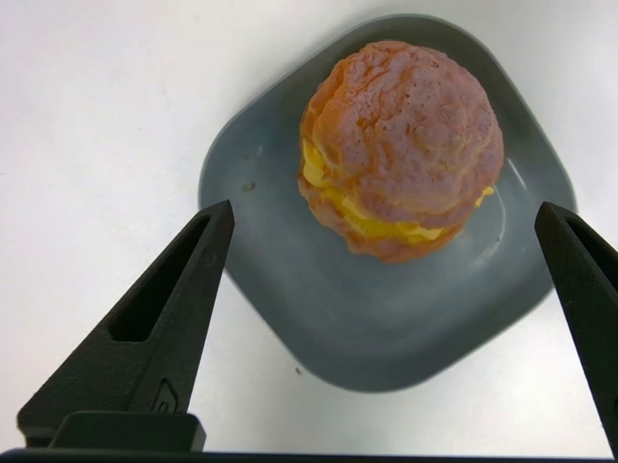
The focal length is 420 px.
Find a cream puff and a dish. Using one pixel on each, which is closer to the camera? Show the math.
Cream puff: pixel (401, 149), depth ≈ 13.4 cm
Dish: pixel (383, 341), depth ≈ 20.2 cm
Compare the depths: 13.4 < 20.2
Answer: cream puff
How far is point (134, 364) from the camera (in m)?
0.068
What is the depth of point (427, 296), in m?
0.198
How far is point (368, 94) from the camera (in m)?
0.134
